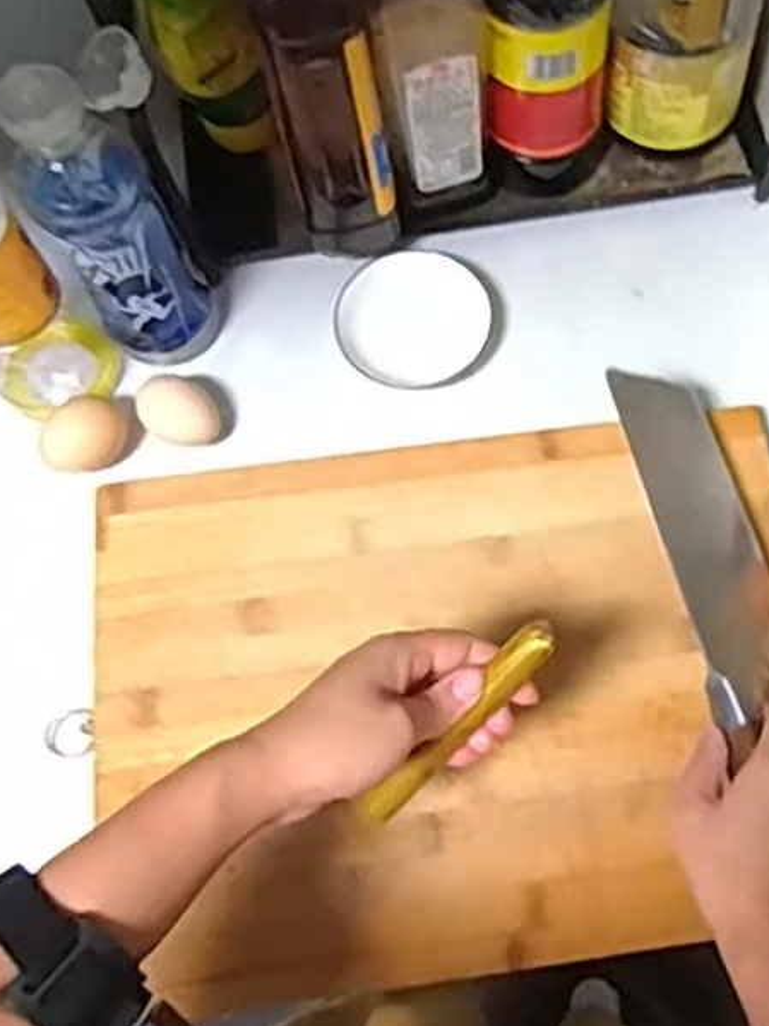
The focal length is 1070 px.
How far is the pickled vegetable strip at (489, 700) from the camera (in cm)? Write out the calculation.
Endpoints: (550, 625), (369, 822)
Real size ≈ 12.2 cm
Apparent size = √((550 − 369)² + (822 − 625)²) = 268 px
Depth = focal length × real size ÷ apparent size = 1070 × 12.2 ÷ 268 = 48.7 cm
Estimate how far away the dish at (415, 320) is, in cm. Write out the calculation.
Endpoints: (332, 320), (500, 320)
Real size ≈ 10.9 cm
Apparent size = 500 − 332 = 168 px
Depth = focal length × real size ÷ apparent size = 1070 × 10.9 ÷ 168 = 69.4 cm
